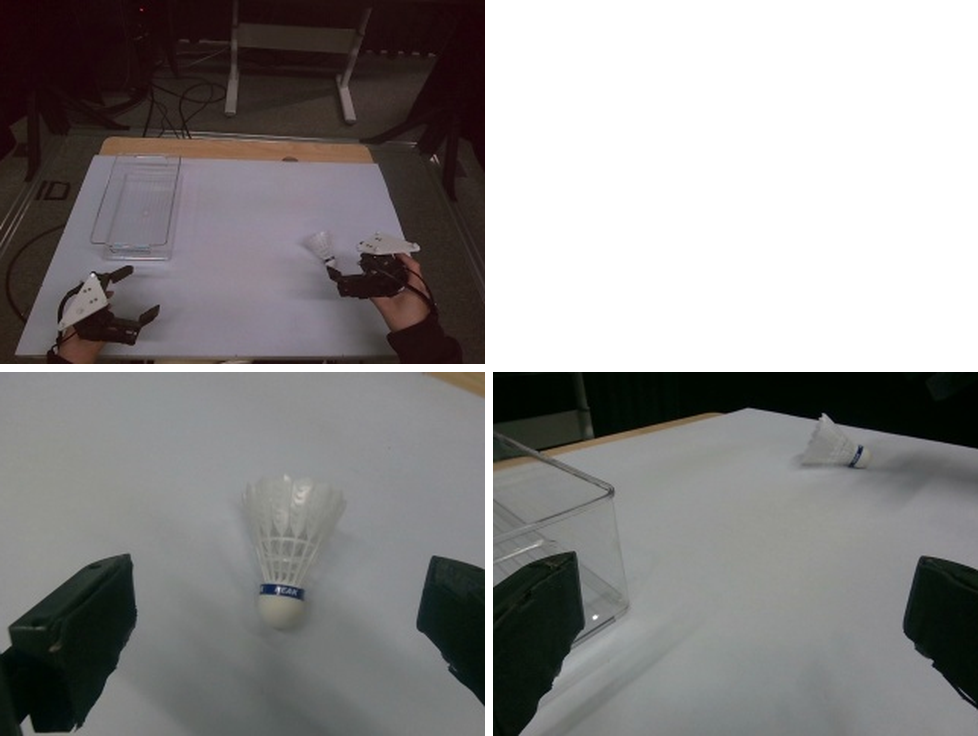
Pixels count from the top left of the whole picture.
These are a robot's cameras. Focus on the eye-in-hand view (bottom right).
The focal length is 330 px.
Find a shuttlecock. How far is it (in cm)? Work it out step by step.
Location: (836, 448)
Edges: (811, 437), (866, 466)
Size in pixels = sqrt((866 - 811)^2 + (466 - 437)^2) = 62 px
Real size: about 7.9 cm
Depth = focal length * real size / size in pixels = 330 * 7.9 / 62 = 42.0 cm
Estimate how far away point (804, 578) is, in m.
0.231
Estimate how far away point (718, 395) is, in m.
0.875
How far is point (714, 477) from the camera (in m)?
0.379
